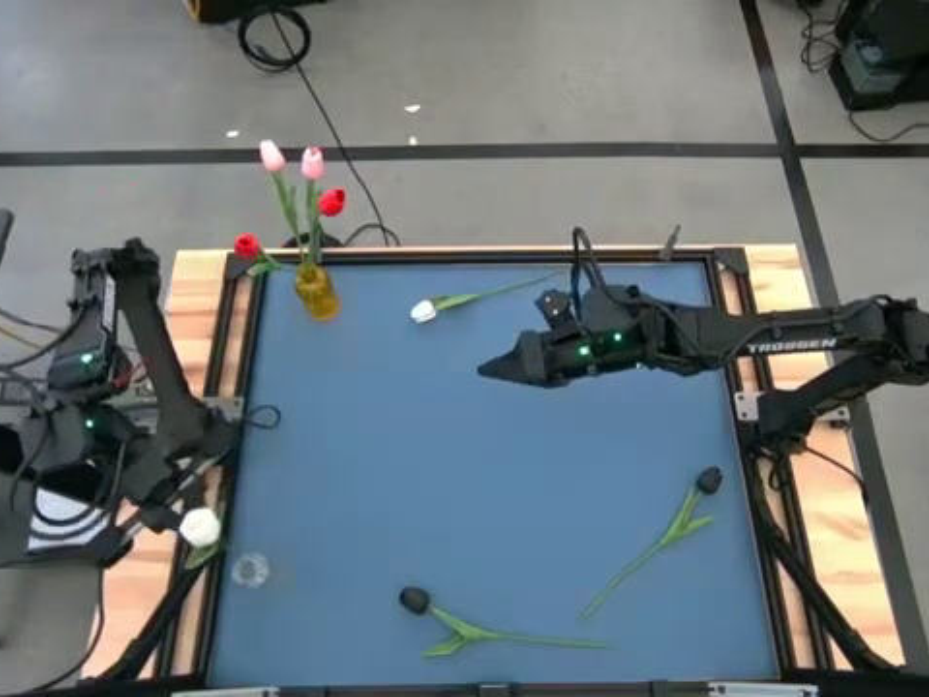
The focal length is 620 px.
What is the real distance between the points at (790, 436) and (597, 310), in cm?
44.6
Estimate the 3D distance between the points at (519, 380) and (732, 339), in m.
0.245
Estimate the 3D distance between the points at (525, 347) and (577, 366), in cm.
8.6
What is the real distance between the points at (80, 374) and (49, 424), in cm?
9.4
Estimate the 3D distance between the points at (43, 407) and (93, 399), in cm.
5.7
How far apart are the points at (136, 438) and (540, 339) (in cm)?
45.2
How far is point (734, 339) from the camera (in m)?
0.686
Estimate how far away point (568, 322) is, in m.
0.749
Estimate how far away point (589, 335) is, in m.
0.738
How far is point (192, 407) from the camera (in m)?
0.903
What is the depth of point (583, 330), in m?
0.741
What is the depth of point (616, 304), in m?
0.660
